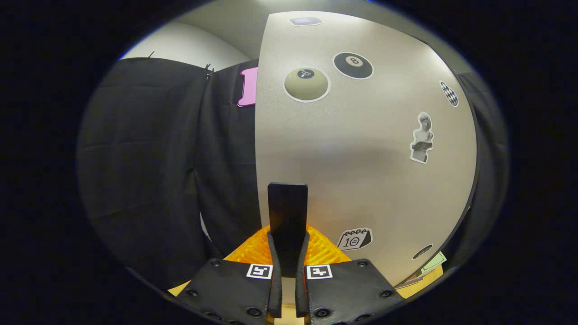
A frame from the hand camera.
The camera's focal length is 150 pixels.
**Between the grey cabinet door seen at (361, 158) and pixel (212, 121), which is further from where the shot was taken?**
Comparing pixel (212, 121) with the grey cabinet door seen at (361, 158), the object at greater depth is pixel (212, 121).

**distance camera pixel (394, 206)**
The camera sees pixel (394, 206) at a depth of 13.0 centimetres.

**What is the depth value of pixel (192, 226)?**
The camera sees pixel (192, 226) at a depth of 77.4 centimetres.

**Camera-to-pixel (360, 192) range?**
The distance from the camera to pixel (360, 192) is 13.6 centimetres.

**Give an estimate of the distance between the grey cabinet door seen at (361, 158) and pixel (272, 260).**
distance from the grey cabinet door seen at (361, 158) to pixel (272, 260) is roughly 12.7 centimetres

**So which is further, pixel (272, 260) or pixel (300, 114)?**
Seen from the camera, of pixel (272, 260) and pixel (300, 114) the further one is pixel (300, 114).

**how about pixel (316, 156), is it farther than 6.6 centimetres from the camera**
yes

